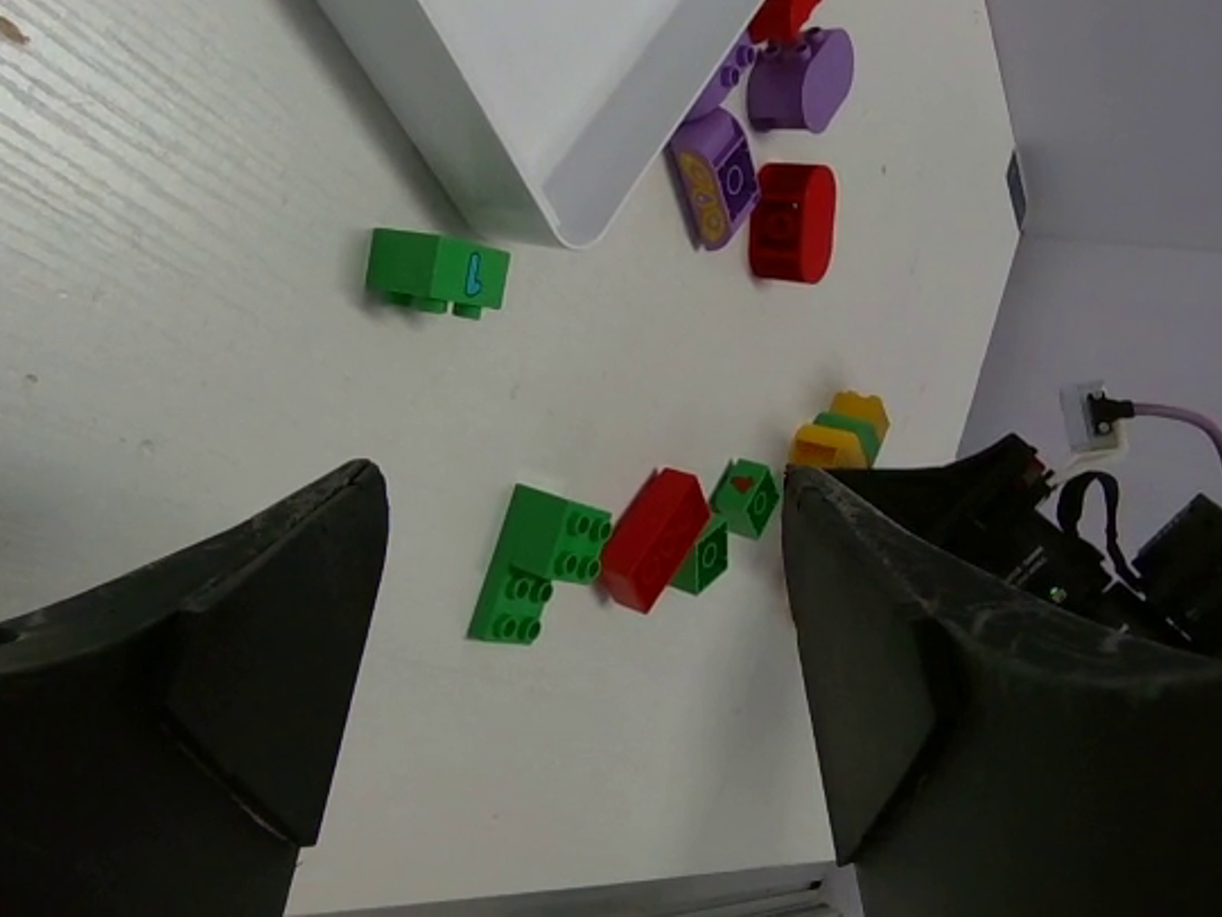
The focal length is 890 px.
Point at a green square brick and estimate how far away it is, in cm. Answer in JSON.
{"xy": [421, 272], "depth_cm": 27.1}
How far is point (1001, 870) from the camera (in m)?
0.07
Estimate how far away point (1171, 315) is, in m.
0.91
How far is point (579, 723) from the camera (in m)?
0.43
